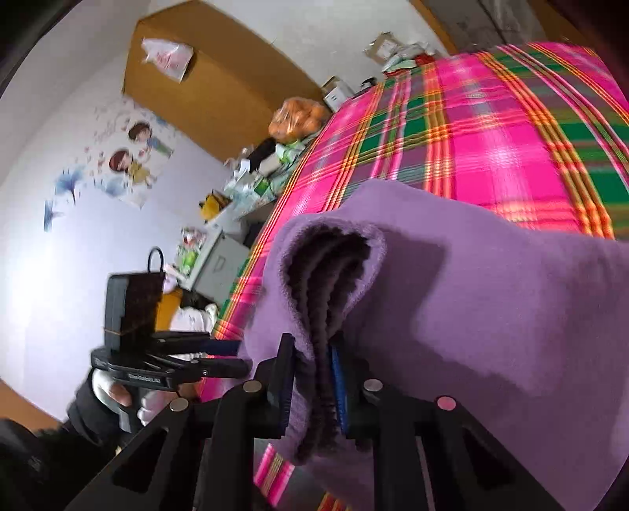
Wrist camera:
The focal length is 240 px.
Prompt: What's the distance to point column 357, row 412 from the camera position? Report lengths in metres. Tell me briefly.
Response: Around 0.064m.

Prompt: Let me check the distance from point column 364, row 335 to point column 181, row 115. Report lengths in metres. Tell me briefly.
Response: Looks like 1.955m.

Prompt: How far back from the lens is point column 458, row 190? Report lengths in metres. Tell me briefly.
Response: Roughly 0.161m from the viewpoint.

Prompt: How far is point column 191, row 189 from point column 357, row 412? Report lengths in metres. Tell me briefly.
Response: Somewhere around 1.957m.

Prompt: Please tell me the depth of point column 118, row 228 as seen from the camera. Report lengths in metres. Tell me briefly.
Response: I'd estimate 1.278m.

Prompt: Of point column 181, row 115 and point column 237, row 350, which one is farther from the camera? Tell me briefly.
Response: Point column 181, row 115 is deeper.

